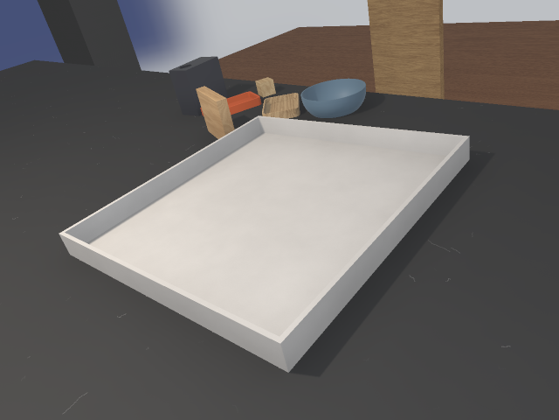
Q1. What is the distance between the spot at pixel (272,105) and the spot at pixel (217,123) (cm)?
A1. 12.7

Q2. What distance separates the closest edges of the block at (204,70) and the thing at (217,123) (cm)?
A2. 8.1

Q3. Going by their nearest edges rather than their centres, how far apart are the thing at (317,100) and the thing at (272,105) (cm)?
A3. 0.8

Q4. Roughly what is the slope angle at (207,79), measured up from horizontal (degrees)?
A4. 90

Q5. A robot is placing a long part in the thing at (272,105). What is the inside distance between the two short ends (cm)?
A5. 6.7

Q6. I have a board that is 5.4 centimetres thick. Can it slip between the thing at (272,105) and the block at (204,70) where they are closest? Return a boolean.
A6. true

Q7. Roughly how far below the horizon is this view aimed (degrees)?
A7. 30

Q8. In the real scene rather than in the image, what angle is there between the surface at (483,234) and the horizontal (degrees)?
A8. 0

